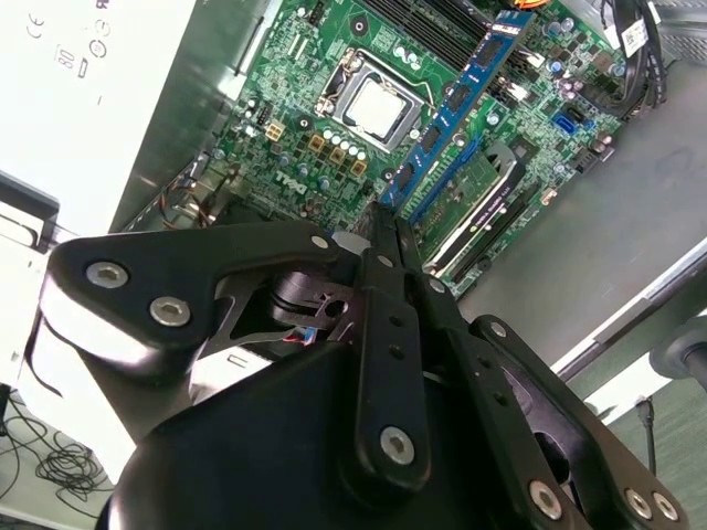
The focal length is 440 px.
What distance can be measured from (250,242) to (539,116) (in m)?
0.28

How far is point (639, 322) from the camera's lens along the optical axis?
211 mm

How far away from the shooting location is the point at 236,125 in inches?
12.72

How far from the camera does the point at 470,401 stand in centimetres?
8.2

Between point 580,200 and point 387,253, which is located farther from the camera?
point 580,200

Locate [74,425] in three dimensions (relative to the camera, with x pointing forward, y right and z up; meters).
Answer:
(0.077, -0.050, -0.029)

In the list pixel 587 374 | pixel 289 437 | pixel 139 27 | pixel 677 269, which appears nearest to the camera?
pixel 289 437

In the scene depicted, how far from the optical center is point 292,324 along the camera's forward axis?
112mm

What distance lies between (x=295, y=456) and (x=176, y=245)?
48 mm

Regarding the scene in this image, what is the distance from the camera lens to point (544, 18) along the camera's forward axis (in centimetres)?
27.8

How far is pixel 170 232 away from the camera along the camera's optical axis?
0.293 feet

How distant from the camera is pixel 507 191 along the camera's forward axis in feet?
0.88

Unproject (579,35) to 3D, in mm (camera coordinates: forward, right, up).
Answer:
(282, 148, 148)

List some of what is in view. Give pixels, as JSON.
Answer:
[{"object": "ram", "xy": [458, 93]}]

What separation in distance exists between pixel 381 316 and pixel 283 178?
270 mm

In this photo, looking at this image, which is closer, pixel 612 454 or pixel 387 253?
pixel 612 454

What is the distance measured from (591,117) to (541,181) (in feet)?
0.18

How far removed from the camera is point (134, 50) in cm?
16.8
